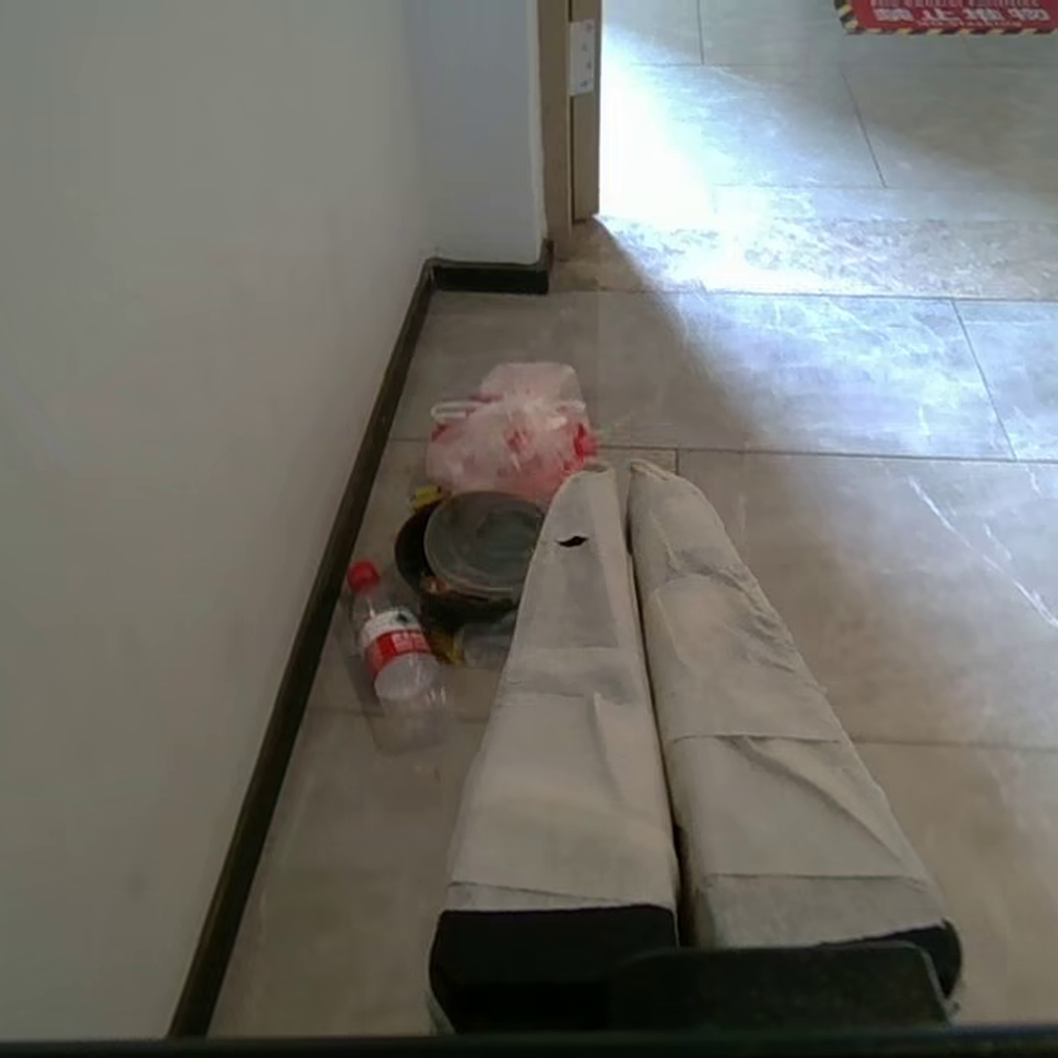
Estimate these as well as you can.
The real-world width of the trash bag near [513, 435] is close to 18.6cm.
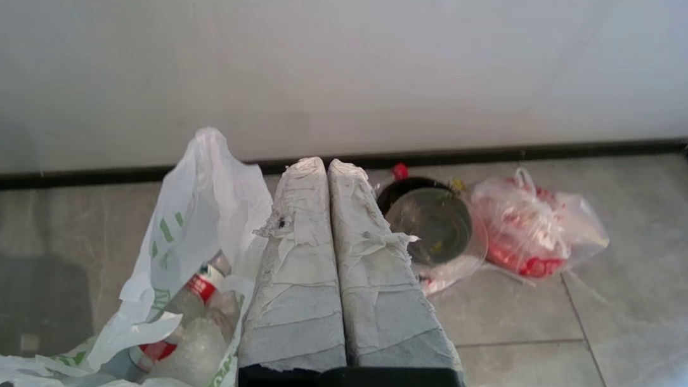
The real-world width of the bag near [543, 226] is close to 18.2cm.
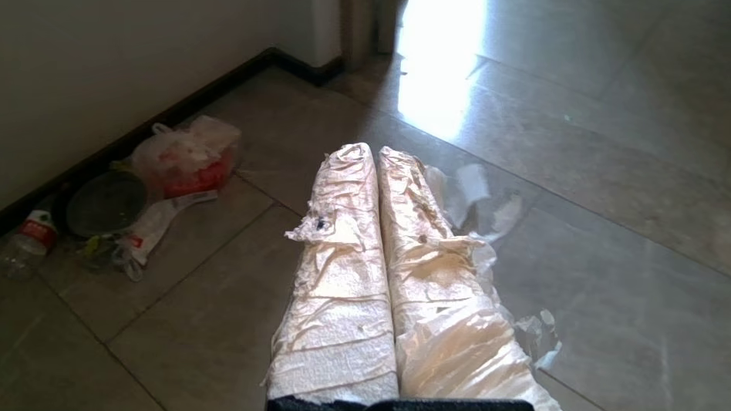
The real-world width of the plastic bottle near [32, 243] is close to 6.6cm.
